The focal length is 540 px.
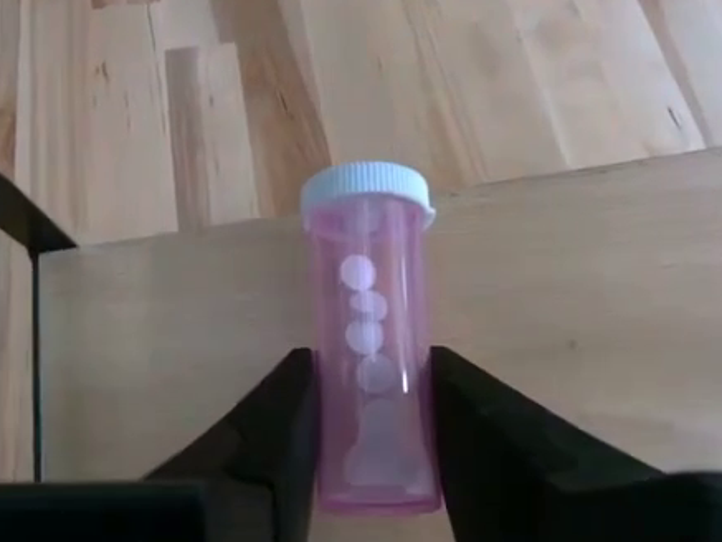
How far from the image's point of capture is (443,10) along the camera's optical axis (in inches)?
13.75

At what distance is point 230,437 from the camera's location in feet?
0.217

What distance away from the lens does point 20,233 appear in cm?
10.5

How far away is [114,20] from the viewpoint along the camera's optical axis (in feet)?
1.067

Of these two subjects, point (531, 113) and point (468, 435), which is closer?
point (468, 435)

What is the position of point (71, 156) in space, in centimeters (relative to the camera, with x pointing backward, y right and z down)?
(-29.1, -16.3, -6.5)

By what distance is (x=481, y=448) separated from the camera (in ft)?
0.245

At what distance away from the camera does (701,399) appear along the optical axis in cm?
12.1

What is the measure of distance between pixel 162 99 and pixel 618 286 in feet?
0.896

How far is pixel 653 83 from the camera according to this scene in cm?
34.3

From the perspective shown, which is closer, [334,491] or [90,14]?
[334,491]

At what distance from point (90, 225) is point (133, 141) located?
56mm

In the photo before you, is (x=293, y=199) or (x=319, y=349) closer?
(x=319, y=349)

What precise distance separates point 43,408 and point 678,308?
143 mm

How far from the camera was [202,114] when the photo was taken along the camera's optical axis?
1.008 ft

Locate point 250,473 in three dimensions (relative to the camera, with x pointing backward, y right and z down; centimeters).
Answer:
(-5.8, -1.2, 2.2)

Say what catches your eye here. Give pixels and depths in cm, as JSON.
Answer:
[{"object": "pink bottle", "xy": [367, 342], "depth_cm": 9.6}]

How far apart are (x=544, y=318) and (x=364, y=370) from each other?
51mm
